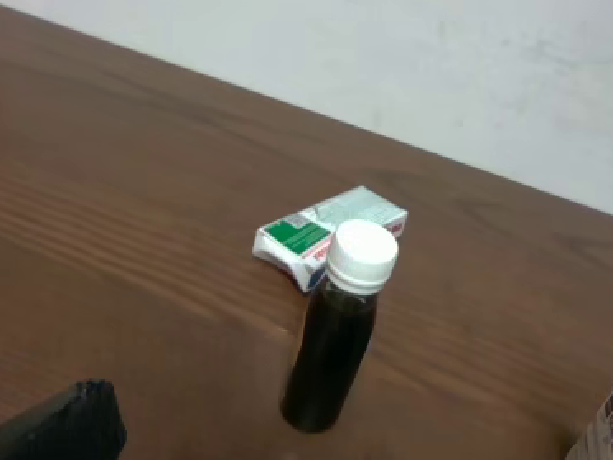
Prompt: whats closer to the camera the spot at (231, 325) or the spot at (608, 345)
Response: the spot at (231, 325)

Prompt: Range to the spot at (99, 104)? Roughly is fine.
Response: about 0.52 m

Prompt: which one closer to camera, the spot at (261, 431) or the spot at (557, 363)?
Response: the spot at (261, 431)

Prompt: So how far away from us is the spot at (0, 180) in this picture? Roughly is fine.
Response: about 0.40 m

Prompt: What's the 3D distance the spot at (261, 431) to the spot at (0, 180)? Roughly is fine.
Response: about 0.26 m

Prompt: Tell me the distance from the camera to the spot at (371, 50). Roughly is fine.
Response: about 0.57 m

